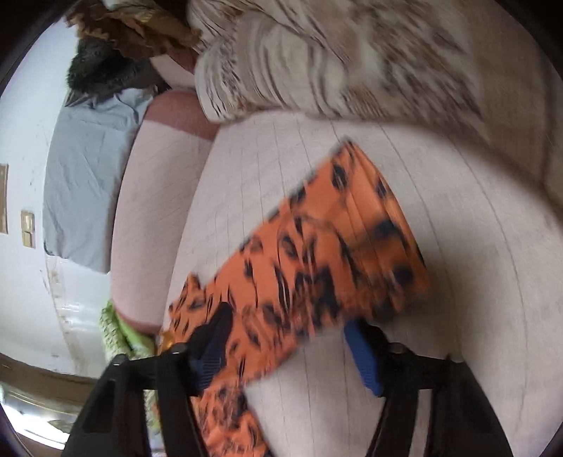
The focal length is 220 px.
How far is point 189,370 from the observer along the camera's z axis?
0.068 m

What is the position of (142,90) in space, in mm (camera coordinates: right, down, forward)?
(-434, -470, 420)

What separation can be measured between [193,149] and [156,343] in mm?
671

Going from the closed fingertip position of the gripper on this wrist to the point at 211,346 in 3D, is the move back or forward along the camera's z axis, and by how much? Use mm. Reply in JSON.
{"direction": "back", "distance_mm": 47}

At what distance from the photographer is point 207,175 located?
1.245ft

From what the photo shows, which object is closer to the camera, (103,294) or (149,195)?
(149,195)

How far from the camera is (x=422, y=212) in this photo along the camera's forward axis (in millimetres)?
98

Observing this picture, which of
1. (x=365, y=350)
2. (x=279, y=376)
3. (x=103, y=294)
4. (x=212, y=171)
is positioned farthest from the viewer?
(x=103, y=294)

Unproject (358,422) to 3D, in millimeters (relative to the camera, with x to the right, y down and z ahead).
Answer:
(45, 110, 94)

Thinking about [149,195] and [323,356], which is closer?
[323,356]

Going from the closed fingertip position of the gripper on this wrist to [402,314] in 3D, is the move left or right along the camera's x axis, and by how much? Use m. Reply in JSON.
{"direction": "right", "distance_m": 0.060}

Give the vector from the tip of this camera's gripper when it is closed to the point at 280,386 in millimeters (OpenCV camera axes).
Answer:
(-5, 81, 23)

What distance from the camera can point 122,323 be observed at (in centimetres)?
59.8

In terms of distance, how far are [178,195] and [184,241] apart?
0.484ft

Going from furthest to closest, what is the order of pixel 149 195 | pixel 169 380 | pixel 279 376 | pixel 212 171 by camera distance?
pixel 149 195 > pixel 212 171 > pixel 279 376 > pixel 169 380

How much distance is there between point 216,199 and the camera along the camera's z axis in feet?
1.026

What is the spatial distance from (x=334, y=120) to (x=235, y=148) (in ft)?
0.611

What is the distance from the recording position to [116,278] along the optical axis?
55.4cm

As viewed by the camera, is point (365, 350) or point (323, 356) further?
point (323, 356)

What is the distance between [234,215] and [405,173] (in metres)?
0.198

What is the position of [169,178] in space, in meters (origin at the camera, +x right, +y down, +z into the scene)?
(-0.294, -0.169, 0.474)

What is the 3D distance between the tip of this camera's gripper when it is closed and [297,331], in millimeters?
28

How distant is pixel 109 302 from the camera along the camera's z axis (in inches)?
26.98

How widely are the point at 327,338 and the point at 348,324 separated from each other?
0.038 meters

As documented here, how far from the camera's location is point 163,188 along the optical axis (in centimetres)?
48.1

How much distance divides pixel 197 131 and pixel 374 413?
0.585 meters

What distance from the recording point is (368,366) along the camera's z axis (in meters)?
0.070
